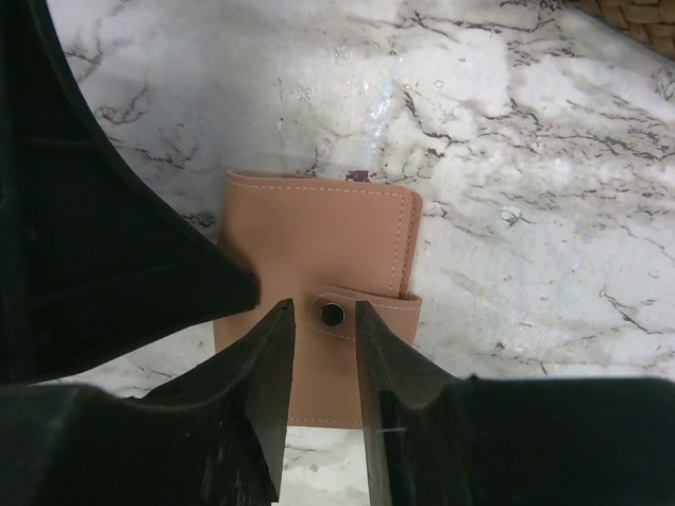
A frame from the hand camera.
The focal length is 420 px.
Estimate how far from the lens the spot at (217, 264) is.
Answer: 15.0 centimeters.
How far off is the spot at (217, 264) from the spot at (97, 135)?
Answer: 5.9 centimeters.
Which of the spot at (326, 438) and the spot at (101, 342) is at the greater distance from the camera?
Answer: The spot at (326, 438).
